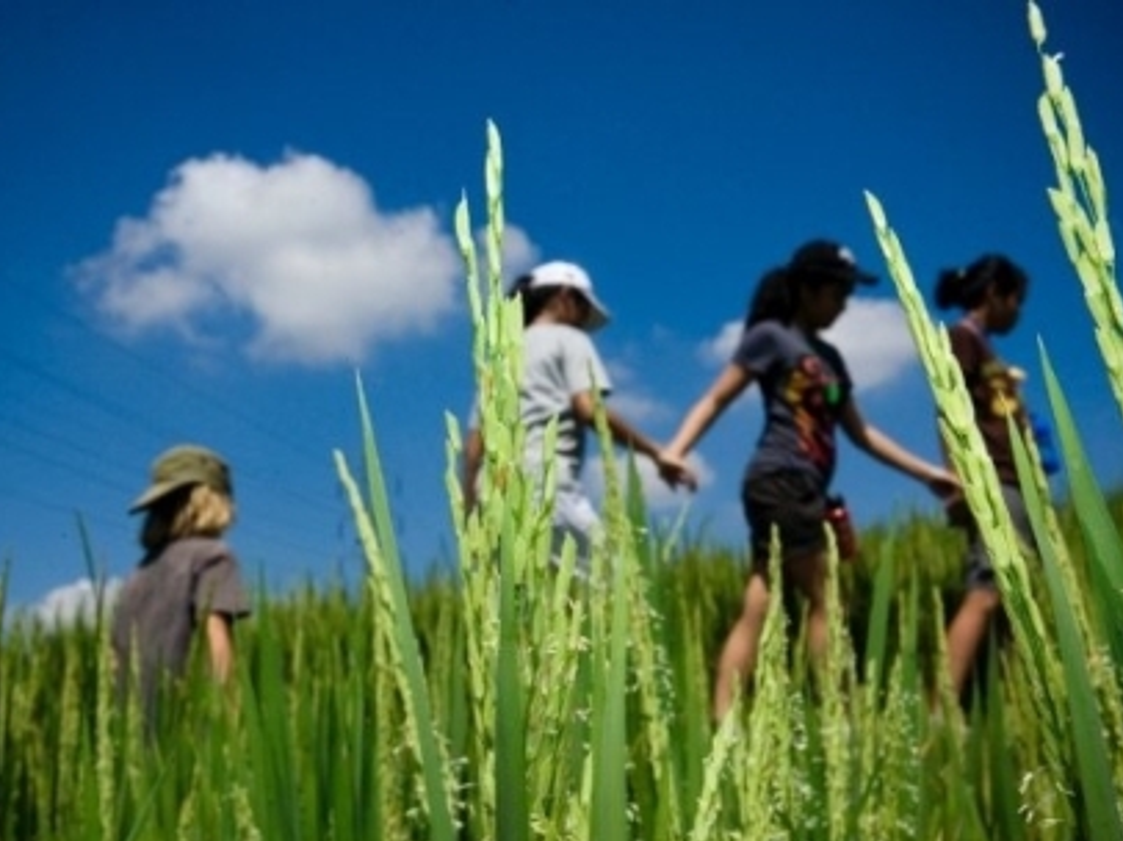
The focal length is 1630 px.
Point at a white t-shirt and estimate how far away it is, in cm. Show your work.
Position in the image: (554, 391)
Edge pixels: (557, 477), (560, 325)
Apparent size = sqrt((560 - 557)^2 + (477 - 325)^2) = 152 px
Actual size: about 37.9 cm
Distance from the camera = focal length * actual size / apparent size = 1630 * 37.9 / 152 = 406.4 cm
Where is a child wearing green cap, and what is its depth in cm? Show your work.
Position in the image: (181, 574)
Edge pixels: (150, 717), (200, 446)
Apparent size = sqrt((200 - 150)^2 + (717 - 446)^2) = 276 px
Actual size: about 66.5 cm
Distance from the camera = focal length * actual size / apparent size = 1630 * 66.5 / 276 = 392.7 cm
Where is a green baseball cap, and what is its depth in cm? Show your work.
Position in the image: (183, 474)
Edge pixels: (128, 510), (222, 460)
Apparent size = sqrt((222 - 128)^2 + (510 - 460)^2) = 106 px
Actual size: about 26.9 cm
Distance from the camera = focal length * actual size / apparent size = 1630 * 26.9 / 106 = 413.7 cm
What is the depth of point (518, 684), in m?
1.56
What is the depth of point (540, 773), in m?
1.56
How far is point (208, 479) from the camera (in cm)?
410.4
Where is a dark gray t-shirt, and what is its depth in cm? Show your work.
Position in the image: (795, 399)
Edge pixels: (778, 322), (822, 482)
Apparent size = sqrt((822 - 778)^2 + (482 - 322)^2) = 166 px
Actual size: about 41.7 cm
Distance from the camera = focal length * actual size / apparent size = 1630 * 41.7 / 166 = 409.5 cm
